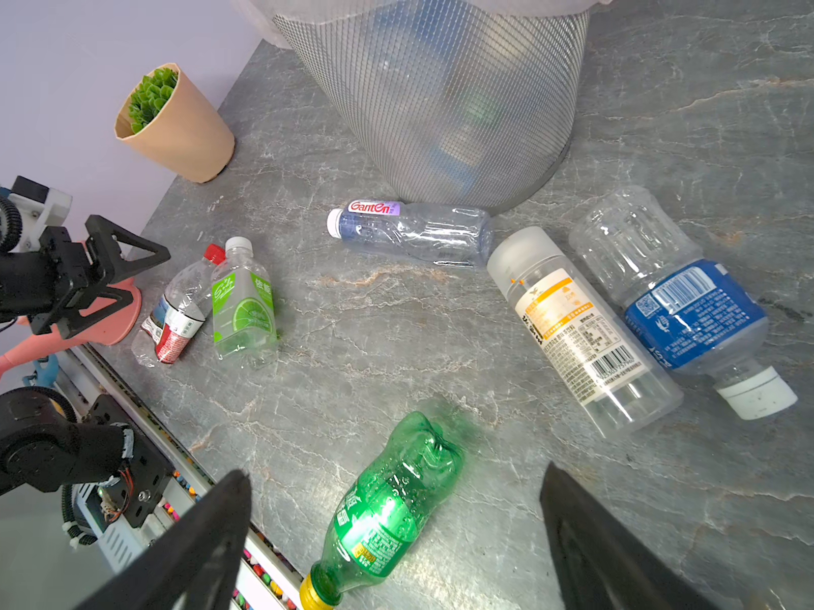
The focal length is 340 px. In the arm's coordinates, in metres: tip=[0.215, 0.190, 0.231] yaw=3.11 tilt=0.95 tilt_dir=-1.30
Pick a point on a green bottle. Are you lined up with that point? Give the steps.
Green bottle: pixel (385, 509)
Where the gripper would land, going straight down: (496, 466)
Gap right in the picture ~ -0.075 m
Gap up in the picture ~ -0.025 m
Picture right, in the arm's axes = (cos(yaw), sin(yaw)) = (cos(3.11), sin(3.11)) = (-1.000, 0.032)
Picture up, in the arm's axes = (-sin(yaw), cos(yaw)) = (-0.032, -1.000)
Move = gap right * picture right + gap up * picture up = -0.075 * (-1.000, 0.032) + (-0.025) * (-0.032, -1.000) = (0.076, 0.023) m
Target = tip + move = (0.215, 0.190) + (0.076, 0.023) = (0.291, 0.213) m
Length of the move = sqrt(0.076**2 + 0.023**2) = 0.079 m
Lined up (within 0.02 m)? 0.079 >= 0.02, so no
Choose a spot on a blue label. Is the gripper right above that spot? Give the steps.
Blue label: pixel (697, 308)
Where the gripper would land, going straight down: (496, 466)
Gap right in the picture ~ 0.143 m
Gap up in the picture ~ 0.086 m
Picture right, in the arm's axes = (cos(yaw), sin(yaw)) = (cos(3.11), sin(3.11)) = (-1.000, 0.032)
Picture up, in the arm's axes = (-sin(yaw), cos(yaw)) = (-0.032, -1.000)
Move = gap right * picture right + gap up * picture up = 0.143 * (-1.000, 0.032) + 0.086 * (-0.032, -1.000) = (-0.146, -0.081) m
Target = tip + move = (0.215, 0.190) + (-0.146, -0.081) = (0.069, 0.109) m
Length of the move = sqrt((-0.146)**2 + (-0.081)**2) = 0.167 m
Lined up (within 0.02 m)? 0.167 >= 0.02, so no
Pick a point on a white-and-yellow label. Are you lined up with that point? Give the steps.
White-and-yellow label: pixel (595, 361)
Where the gripper would land, going straight down: (496, 466)
Gap right in the picture ~ 0.081 m
Gap up in the picture ~ 0.062 m
Picture right, in the arm's axes = (cos(yaw), sin(yaw)) = (cos(3.11), sin(3.11)) = (-1.000, 0.032)
Picture up, in the arm's axes = (-sin(yaw), cos(yaw)) = (-0.032, -1.000)
Move = gap right * picture right + gap up * picture up = 0.081 * (-1.000, 0.032) + 0.062 * (-0.032, -1.000) = (-0.083, -0.059) m
Target = tip + move = (0.215, 0.190) + (-0.083, -0.059) = (0.132, 0.131) m
Length of the move = sqrt((-0.083)**2 + (-0.059)**2) = 0.102 m
Lined up (within 0.02 m)? 0.102 >= 0.02, so no
